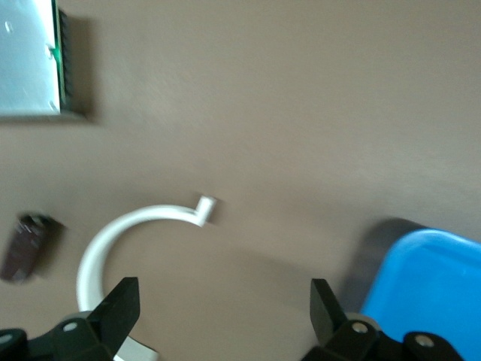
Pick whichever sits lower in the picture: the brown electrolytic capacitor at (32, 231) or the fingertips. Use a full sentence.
In the picture, the fingertips appear lower than the brown electrolytic capacitor at (32, 231).
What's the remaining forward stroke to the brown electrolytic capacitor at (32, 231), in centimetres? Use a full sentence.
Looking down the gripper's axis, the fingertips are behind the brown electrolytic capacitor at (32, 231) by 10.5cm.
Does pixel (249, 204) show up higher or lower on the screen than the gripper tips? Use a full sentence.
Pixel (249, 204) is higher in the photo.
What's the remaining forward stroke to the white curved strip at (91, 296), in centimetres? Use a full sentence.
Looking down the gripper's axis, the fingertips are behind the white curved strip at (91, 296) by 11.0cm.
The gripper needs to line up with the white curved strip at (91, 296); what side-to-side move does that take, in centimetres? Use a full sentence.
Measured sideways from the fingers, the position of the white curved strip at (91, 296) is 13.6cm left.
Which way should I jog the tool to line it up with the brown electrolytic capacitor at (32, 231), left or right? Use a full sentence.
To grasp the brown electrolytic capacitor at (32, 231), the jaws have to slide left.
